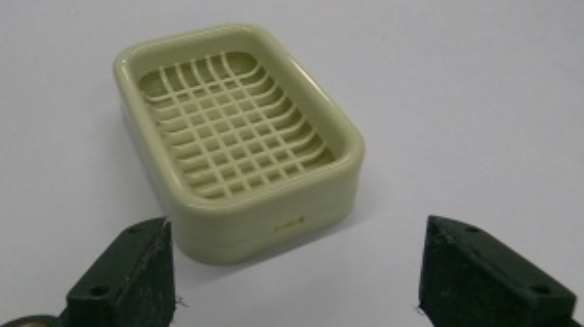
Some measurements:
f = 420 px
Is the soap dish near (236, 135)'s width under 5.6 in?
Yes.
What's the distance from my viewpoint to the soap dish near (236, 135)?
About 199 mm.
